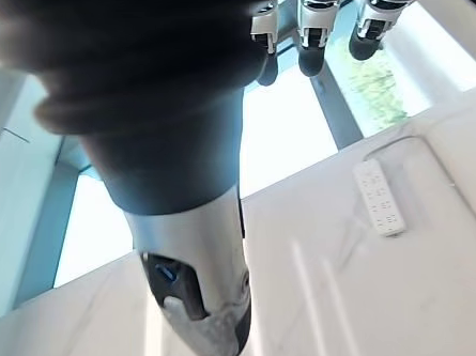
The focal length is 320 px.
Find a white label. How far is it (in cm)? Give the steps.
Position in the image: (385, 216)
Opposite edges: (362, 162), (393, 234)
Size in pixels = √((393 − 362)² + (234 − 162)²) = 78 px
True size ≈ 21.7 cm
Depth = focal length × true size ÷ size in pixels = 320 × 21.7 ÷ 78 = 89.0 cm
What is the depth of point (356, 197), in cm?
91.3
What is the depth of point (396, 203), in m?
0.845
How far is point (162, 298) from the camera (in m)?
0.076
